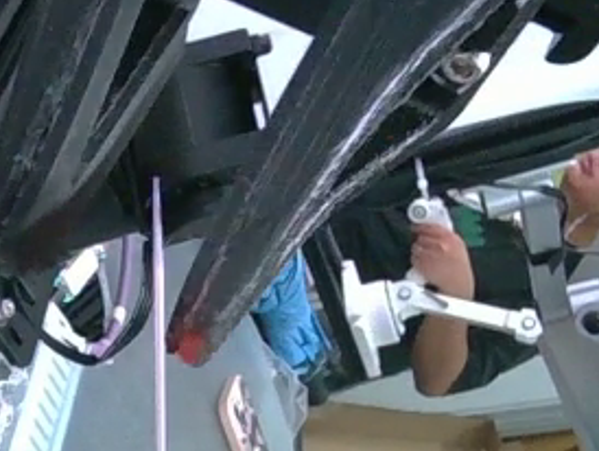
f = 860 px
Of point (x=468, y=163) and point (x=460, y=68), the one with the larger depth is point (x=468, y=163).
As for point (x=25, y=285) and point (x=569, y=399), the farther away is point (x=569, y=399).
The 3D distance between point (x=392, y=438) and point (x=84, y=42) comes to 141.4 inches.
